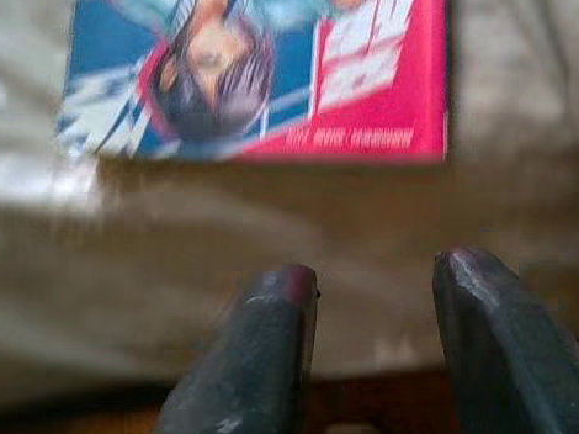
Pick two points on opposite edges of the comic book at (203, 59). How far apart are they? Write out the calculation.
True size ≈ 14.6 cm
Opposite edges: (69, 59), (445, 59)
Apparent size = 445 - 69 = 376 px
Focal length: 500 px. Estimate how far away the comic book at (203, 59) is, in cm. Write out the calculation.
Depth = focal length · true size / apparent size = 500 · 14.6 / 376 = 19.4 cm
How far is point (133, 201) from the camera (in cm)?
19.1
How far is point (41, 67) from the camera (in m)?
0.197
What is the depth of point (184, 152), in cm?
18.7
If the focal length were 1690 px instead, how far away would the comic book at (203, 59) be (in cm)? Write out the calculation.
Depth = focal length · true size / apparent size = 1690 · 14.6 / 376 = 65.6 cm
